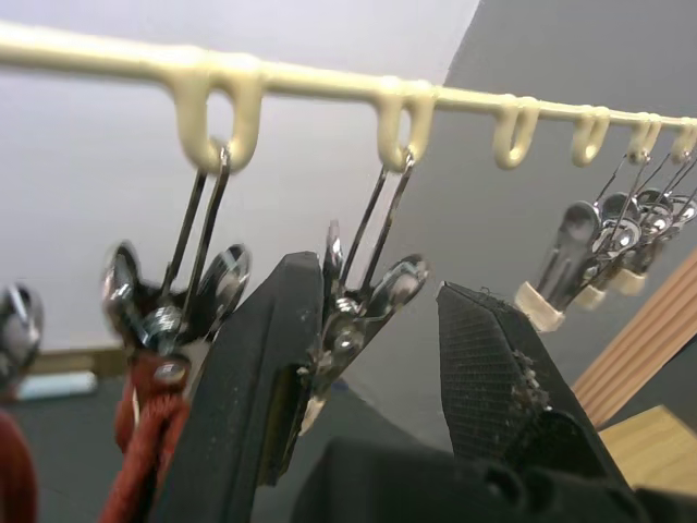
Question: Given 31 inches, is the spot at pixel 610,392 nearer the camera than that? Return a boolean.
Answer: True

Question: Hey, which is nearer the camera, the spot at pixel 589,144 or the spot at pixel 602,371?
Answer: The spot at pixel 589,144

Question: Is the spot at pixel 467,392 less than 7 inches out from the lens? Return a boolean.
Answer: True

